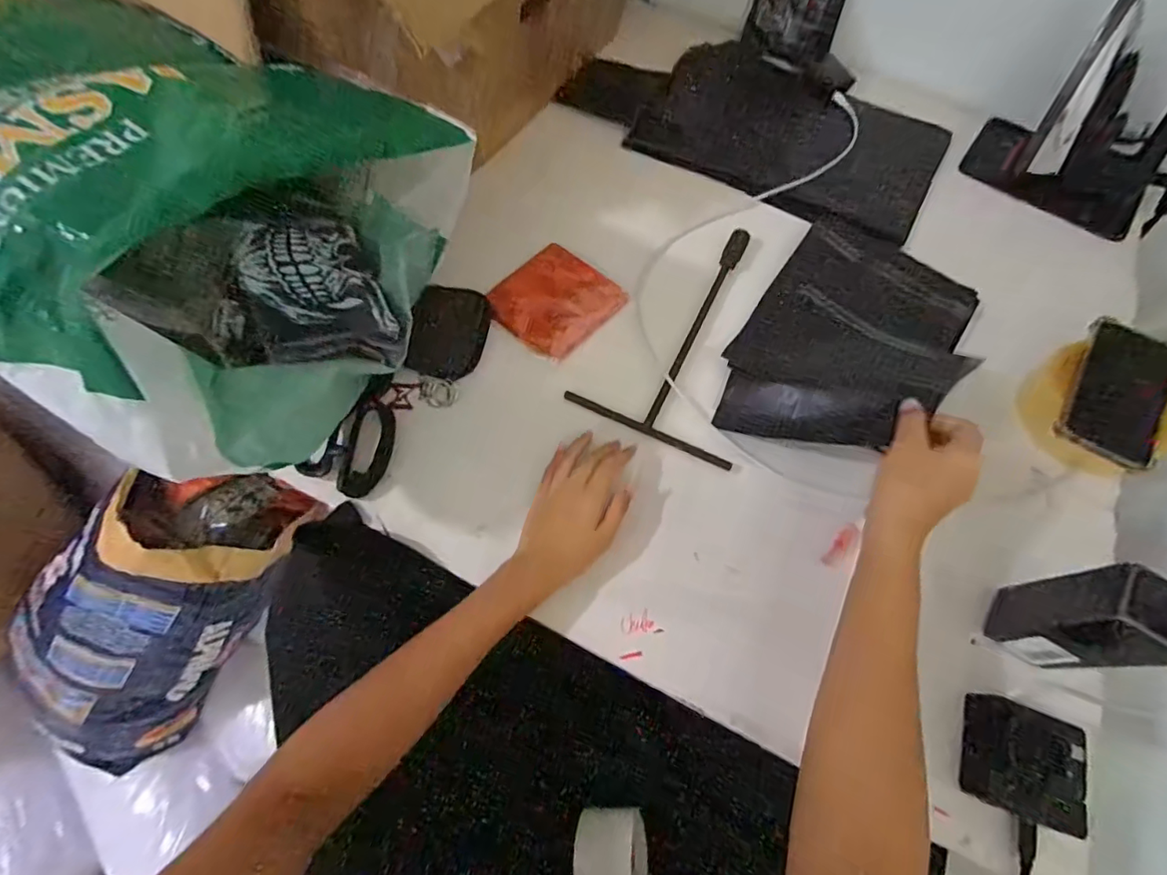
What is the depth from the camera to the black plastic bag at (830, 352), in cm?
55.3
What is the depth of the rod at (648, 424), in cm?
58.5
